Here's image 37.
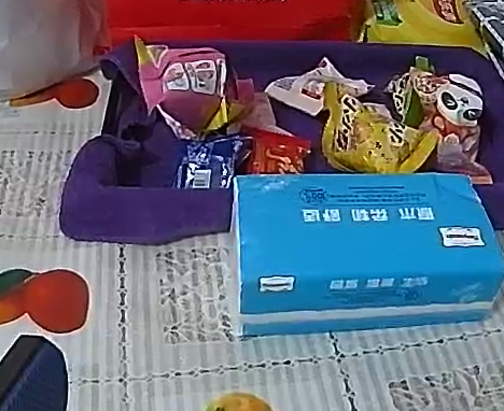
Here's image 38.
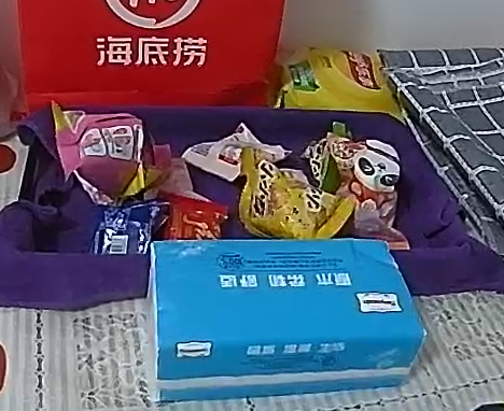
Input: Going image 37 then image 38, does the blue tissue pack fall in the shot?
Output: yes
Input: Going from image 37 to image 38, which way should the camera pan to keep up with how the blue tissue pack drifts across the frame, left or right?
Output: left
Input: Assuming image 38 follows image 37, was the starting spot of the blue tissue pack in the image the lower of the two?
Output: no
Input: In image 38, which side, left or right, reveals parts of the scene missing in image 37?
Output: right
